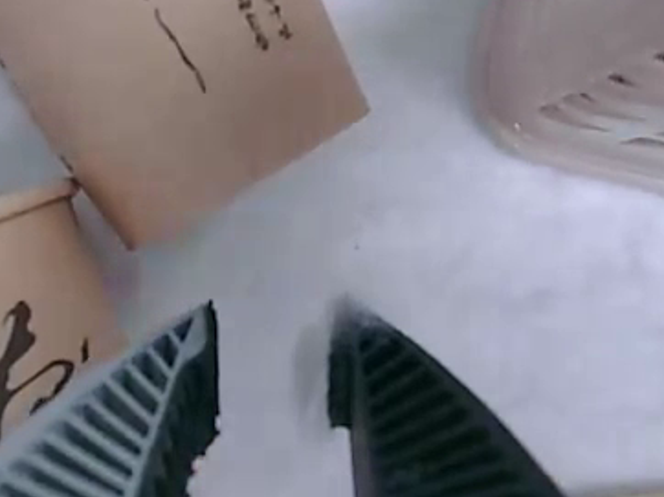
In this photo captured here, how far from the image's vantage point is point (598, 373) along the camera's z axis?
7.34 inches

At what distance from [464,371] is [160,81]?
0.317 feet

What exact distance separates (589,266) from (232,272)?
0.251ft

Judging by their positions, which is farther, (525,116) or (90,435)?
(525,116)

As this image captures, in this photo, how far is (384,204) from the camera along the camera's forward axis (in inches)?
7.26

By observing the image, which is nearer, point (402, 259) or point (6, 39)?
point (6, 39)

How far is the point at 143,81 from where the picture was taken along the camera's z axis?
12.5cm

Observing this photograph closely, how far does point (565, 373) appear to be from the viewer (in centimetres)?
18.6

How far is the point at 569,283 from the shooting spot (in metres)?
0.186

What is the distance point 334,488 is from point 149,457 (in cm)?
9.0

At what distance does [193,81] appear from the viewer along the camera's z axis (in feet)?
0.411

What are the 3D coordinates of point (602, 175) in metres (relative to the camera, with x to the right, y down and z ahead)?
(0.057, -0.016, 0.183)

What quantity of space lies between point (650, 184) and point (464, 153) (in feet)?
0.125

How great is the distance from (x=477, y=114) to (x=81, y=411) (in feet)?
0.367

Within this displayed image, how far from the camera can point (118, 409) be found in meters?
0.110

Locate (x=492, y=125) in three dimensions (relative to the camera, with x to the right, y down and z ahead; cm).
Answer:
(3.4, -2.7, 18.3)

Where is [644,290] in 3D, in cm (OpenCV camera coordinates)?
(6.5, 0.8, 18.6)

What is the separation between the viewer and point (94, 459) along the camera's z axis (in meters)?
0.100

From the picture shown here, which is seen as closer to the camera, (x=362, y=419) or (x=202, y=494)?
(x=362, y=419)

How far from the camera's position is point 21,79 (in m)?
0.131

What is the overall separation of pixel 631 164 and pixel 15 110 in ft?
0.437
